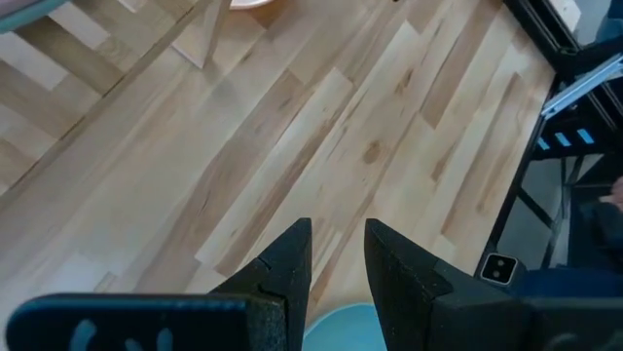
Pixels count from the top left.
If I'm looking through this camera, how far away is the point at <456, 44>?
a: 50.0 cm
b: 98.8 cm
c: 195.0 cm
d: 25.4 cm
a
At what distance from the camera does the point at <106, 264> appear?
a: 133.3 cm
b: 61.8 cm
c: 28.6 cm
d: 287.7 cm
c
Estimate the real-world distance between the point at <106, 73> and the point at <456, 44>.
a: 50.7 cm
b: 24.1 cm
c: 34.9 cm
a
